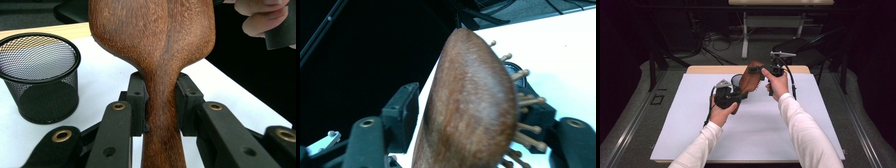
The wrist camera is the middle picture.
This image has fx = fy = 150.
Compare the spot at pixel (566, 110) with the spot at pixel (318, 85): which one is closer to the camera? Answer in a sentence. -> Comparing how far the spot at pixel (566, 110) and the spot at pixel (318, 85) are from the camera, the nearer is the spot at pixel (566, 110).
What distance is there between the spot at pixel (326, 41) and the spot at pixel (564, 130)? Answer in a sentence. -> The real-world distance between the spot at pixel (326, 41) and the spot at pixel (564, 130) is approximately 1180 mm.
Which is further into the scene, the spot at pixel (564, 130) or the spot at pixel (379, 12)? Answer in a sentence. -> Of the spot at pixel (564, 130) and the spot at pixel (379, 12), the one sitting further away is the spot at pixel (379, 12).
